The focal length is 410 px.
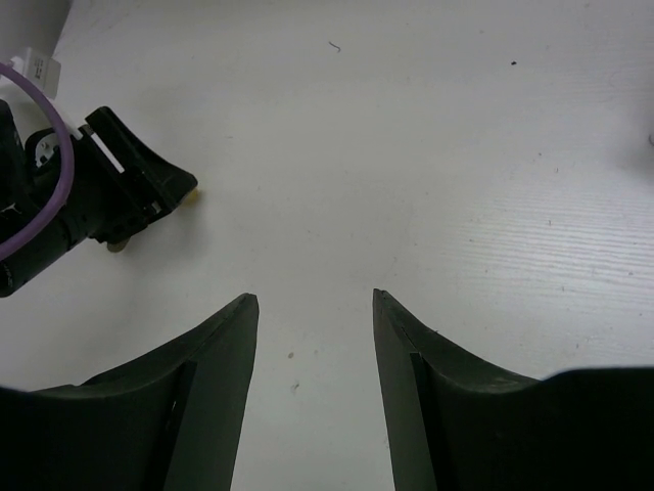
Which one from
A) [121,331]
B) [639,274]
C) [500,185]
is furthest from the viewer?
[121,331]

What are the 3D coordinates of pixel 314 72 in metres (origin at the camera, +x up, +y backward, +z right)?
(0.191, -0.436, -0.016)

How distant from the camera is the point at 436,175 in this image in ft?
1.170

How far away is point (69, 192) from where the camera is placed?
29.2cm

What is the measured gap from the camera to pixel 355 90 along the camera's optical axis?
41.1cm

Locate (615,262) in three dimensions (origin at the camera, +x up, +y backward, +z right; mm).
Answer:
(-10, -290, 208)

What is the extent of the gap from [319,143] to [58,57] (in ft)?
1.688

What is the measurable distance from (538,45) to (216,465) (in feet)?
1.333

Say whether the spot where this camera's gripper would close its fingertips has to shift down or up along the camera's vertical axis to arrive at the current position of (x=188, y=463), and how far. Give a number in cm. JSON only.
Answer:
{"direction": "down", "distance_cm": 2.2}

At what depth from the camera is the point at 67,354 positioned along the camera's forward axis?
0.460 metres

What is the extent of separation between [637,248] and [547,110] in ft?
0.429

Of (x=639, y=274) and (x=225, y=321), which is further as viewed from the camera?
(x=639, y=274)

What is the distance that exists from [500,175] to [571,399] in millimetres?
336

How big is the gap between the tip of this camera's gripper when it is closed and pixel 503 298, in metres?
0.215

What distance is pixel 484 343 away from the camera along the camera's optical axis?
0.308m

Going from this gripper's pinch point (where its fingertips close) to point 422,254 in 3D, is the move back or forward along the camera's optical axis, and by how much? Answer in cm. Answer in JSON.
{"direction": "forward", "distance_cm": 19.4}

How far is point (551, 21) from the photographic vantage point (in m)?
0.355

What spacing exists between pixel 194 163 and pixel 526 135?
13.61 inches

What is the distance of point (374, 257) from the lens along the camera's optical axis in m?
0.357

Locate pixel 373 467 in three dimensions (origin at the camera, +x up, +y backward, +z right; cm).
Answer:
(-17.1, -31.3, 3.5)

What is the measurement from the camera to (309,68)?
440mm

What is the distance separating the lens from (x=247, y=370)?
126 mm

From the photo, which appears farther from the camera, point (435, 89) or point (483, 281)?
point (435, 89)

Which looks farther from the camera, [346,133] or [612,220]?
[346,133]

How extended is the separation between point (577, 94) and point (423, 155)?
133 mm

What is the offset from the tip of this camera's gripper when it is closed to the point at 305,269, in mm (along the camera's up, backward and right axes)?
(0, -230, -17)

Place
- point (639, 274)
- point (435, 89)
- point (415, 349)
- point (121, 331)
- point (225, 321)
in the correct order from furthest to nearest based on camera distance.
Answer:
point (121, 331)
point (435, 89)
point (639, 274)
point (225, 321)
point (415, 349)
